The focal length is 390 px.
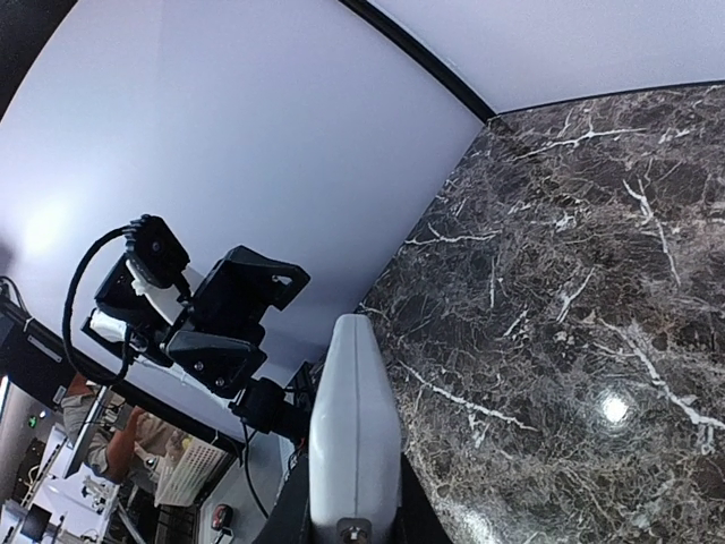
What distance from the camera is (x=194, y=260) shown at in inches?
29.96

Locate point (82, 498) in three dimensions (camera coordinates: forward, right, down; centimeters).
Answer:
(290.8, -282.3, 235.3)

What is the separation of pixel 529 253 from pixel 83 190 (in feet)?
2.73

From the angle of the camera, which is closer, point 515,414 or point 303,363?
point 515,414

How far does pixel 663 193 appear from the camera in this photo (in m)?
0.31

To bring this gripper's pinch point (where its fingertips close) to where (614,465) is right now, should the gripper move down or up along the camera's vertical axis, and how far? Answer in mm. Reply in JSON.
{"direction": "down", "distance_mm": 98}

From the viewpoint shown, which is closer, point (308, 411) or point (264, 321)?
point (308, 411)

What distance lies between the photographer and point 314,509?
0.216ft

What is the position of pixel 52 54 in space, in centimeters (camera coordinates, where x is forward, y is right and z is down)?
(57.8, -65.3, -47.5)

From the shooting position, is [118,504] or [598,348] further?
[118,504]

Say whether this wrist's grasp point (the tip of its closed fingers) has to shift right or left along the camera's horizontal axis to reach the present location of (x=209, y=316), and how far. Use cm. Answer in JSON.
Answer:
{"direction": "left", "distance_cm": 11.5}

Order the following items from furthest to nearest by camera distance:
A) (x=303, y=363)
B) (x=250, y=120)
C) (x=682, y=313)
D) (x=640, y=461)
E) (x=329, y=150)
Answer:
1. (x=303, y=363)
2. (x=329, y=150)
3. (x=250, y=120)
4. (x=682, y=313)
5. (x=640, y=461)

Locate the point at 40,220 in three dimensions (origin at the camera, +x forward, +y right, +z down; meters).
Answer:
(0.655, -0.681, -0.115)

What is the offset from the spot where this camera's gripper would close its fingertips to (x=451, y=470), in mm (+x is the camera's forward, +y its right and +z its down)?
(273, 105, 158)

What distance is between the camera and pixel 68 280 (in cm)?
70.1

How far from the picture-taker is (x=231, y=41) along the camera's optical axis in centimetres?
68.2

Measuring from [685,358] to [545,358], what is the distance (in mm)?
148

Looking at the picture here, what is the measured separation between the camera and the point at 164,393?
815 mm

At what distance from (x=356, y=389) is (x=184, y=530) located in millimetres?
4087

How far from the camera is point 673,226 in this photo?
28.7 centimetres

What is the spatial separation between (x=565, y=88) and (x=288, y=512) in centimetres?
74.0

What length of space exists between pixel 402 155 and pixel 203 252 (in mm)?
473

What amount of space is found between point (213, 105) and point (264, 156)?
153 millimetres

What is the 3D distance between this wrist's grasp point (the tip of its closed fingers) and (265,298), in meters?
0.25

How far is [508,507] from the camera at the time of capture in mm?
285

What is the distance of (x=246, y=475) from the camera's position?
77.4 cm

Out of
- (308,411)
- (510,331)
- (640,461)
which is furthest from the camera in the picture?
(308,411)
